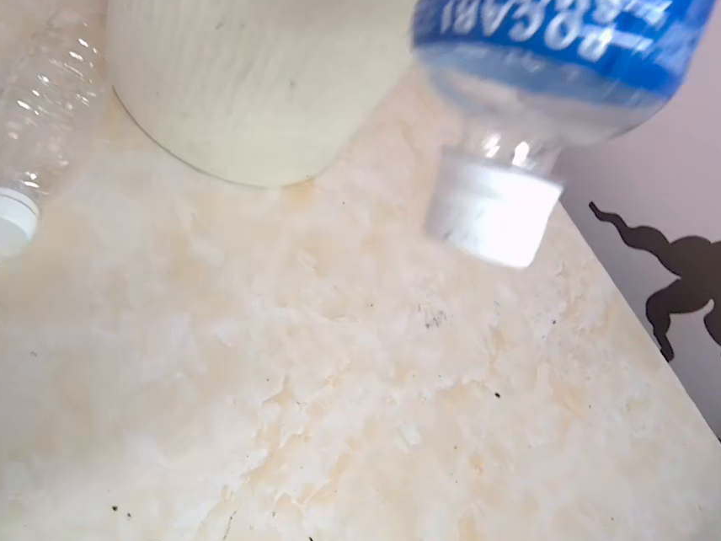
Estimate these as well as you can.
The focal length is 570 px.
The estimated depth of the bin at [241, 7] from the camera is 0.316 meters.
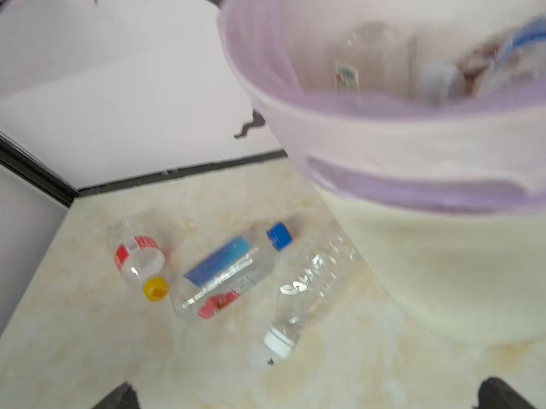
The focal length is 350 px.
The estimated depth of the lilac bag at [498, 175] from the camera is 0.108 meters.
